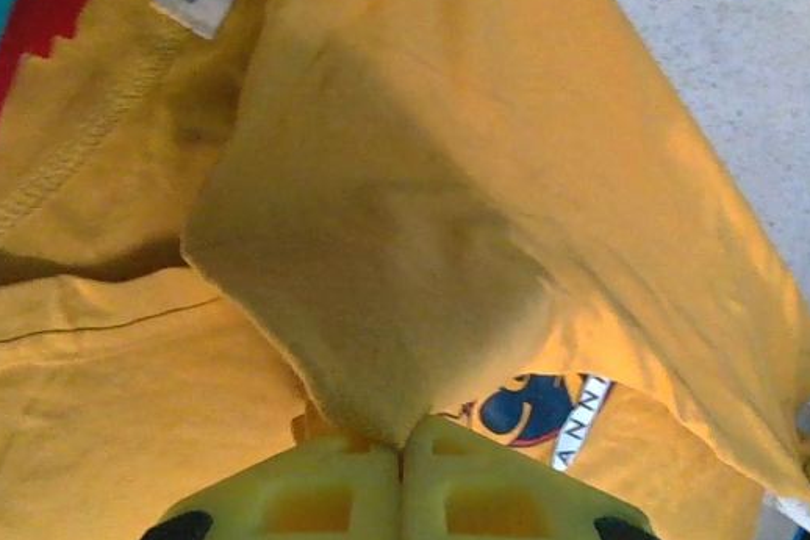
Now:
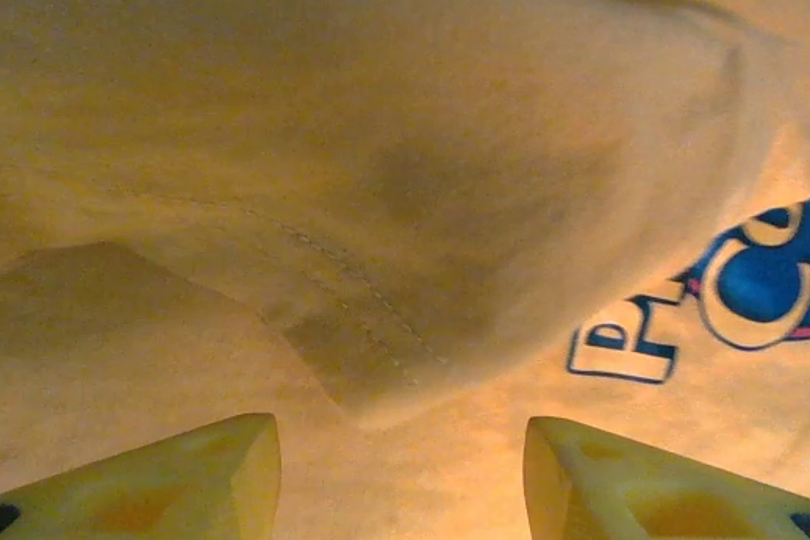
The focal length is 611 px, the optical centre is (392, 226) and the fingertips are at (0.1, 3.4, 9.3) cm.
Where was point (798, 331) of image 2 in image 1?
[515, 441]
